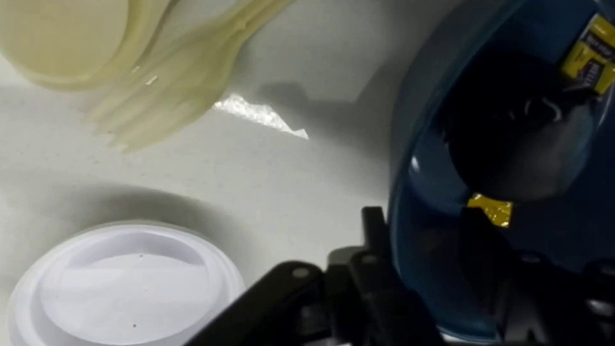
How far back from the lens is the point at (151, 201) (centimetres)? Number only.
20.6
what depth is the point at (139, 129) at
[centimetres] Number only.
17.6
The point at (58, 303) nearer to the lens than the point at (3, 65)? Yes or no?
No.
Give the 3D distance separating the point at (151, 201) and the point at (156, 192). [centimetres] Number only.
0.5
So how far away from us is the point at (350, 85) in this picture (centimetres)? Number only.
20.0
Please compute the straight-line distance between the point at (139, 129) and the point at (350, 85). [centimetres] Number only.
8.5
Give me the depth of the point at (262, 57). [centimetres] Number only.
18.4
